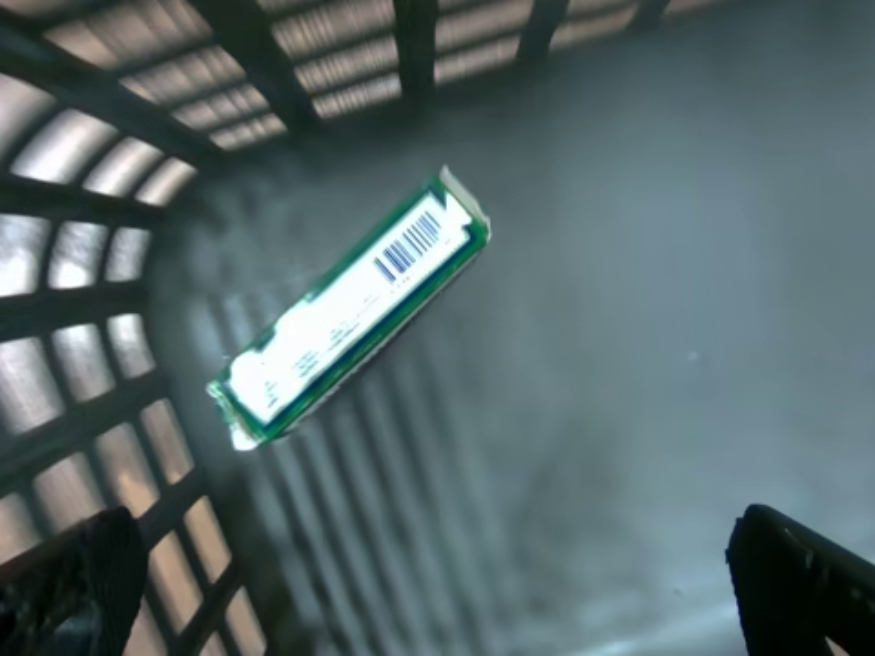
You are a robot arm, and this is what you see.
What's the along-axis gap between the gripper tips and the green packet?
The green packet is 90 mm ahead.
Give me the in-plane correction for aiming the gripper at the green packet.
22 mm left and 3 mm up should do it.
